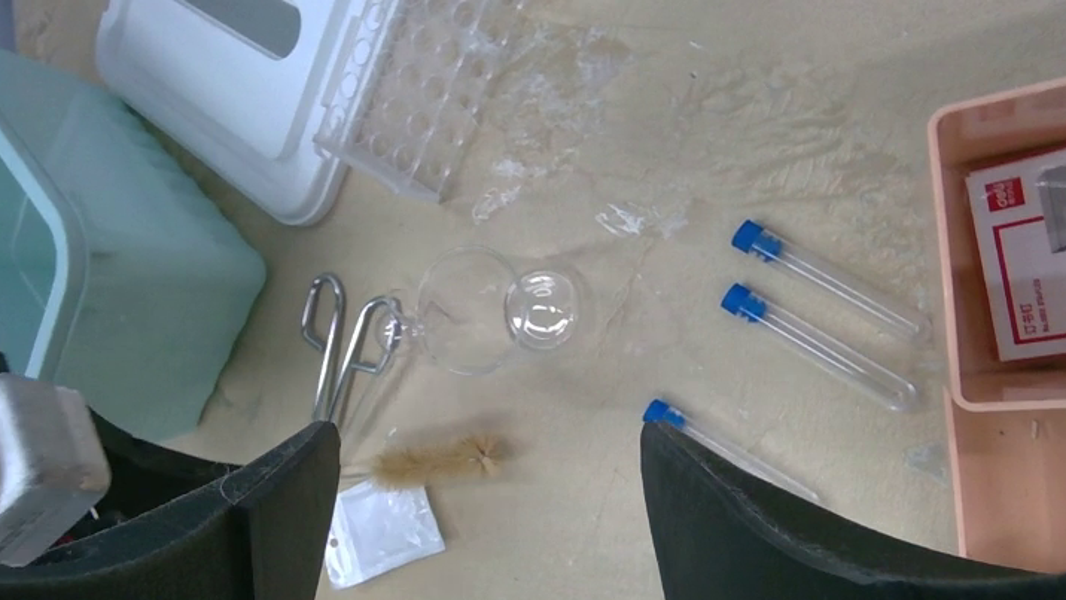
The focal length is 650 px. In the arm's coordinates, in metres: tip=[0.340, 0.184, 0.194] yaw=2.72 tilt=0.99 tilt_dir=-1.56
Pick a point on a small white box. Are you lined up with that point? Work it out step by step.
Small white box: pixel (1042, 212)
Spot straight below the gripper: (702, 390)
Error right in the picture: about 0.120 m
Error up in the picture: about 0.067 m
Picture right, in the arm's axes = (cos(yaw), sin(yaw)) = (cos(2.72), sin(2.72)) = (-0.912, 0.409)
Picture up, in the arm's axes = (-sin(yaw), cos(yaw)) = (-0.409, -0.912)
Move = error right * picture right + error up * picture up = 0.120 * (-0.912, 0.409) + 0.067 * (-0.409, -0.912) = (-0.137, -0.012) m
Target = tip + move = (0.340, 0.184) + (-0.137, -0.012) = (0.203, 0.172) m
Length of the move = sqrt((-0.137)^2 + (-0.012)^2) = 0.138 m
Lined up (within 0.02 m)? 0.138 >= 0.02, so no
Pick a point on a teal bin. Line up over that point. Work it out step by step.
Teal bin: pixel (21, 174)
Spot straight below the gripper: (702, 390)
Error right in the picture: about -0.302 m
Error up in the picture: about 0.108 m
Picture right, in the arm's axes = (cos(yaw), sin(yaw)) = (cos(2.72), sin(2.72)) = (-0.912, 0.409)
Picture up, in the arm's axes = (-sin(yaw), cos(yaw)) = (-0.409, -0.912)
Move = error right * picture right + error up * picture up = -0.302 * (-0.912, 0.409) + 0.108 * (-0.409, -0.912) = (0.231, -0.222) m
Target = tip + move = (0.340, 0.184) + (0.231, -0.222) = (0.571, -0.038) m
Length of the move = sqrt(0.231^2 + (-0.222)^2) = 0.320 m
Lined up already (within 0.02 m)? 0.320 >= 0.02, so no
